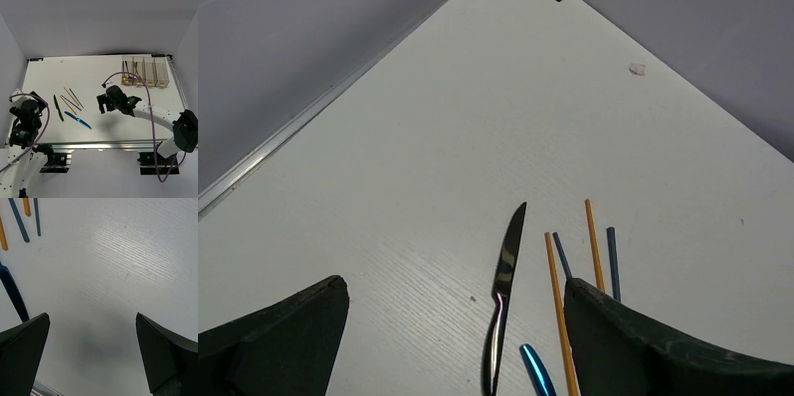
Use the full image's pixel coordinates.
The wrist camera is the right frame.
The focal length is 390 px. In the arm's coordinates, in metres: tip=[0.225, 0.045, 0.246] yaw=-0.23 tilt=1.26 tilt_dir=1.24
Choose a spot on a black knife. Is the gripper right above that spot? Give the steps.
Black knife: at (499, 302)
Spot straight below the gripper: (388, 346)
Offset right in the picture ≈ 0.110 m
Offset up in the picture ≈ 0.047 m
Picture right, in the arm's axes = (cos(yaw), sin(yaw)) = (cos(-0.23), sin(-0.23)) = (0.974, -0.228)
Picture up, in the arm's axes = (-sin(yaw), cos(yaw)) = (0.228, 0.974)
Move = offset right × picture right + offset up × picture up = 0.110 × (0.974, -0.228) + 0.047 × (0.228, 0.974) = (0.118, 0.021) m
New position = tip + move = (0.225, 0.045) + (0.118, 0.021) = (0.343, 0.066) m
Length of the move = √(0.118² + 0.021²) = 0.120 m
Lined up (within 0.02 m)? 0.120 ≥ 0.02, so no
